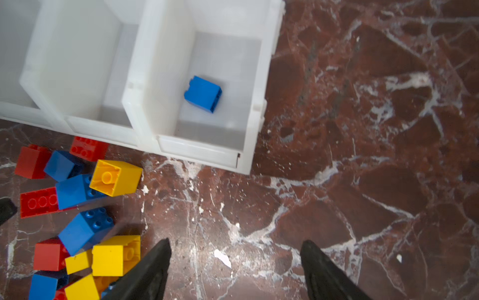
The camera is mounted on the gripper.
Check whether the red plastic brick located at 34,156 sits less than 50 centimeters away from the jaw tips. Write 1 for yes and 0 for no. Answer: 1
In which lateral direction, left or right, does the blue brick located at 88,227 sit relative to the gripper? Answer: left
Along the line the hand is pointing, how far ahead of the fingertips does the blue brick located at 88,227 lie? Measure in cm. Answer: 8.3
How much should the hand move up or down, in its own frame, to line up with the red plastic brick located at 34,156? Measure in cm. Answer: down 2.8
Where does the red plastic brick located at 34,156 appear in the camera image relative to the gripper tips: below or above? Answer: above
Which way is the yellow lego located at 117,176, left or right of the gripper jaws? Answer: left
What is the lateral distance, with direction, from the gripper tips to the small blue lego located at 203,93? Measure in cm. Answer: left 3.5
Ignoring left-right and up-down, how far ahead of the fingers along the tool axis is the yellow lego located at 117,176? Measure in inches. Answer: 4.0
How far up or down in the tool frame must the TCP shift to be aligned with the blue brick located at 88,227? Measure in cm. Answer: down 8.2
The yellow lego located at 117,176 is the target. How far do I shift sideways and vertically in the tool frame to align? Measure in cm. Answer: left 13.2 and down 2.5
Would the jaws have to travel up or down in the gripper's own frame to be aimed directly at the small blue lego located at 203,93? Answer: up
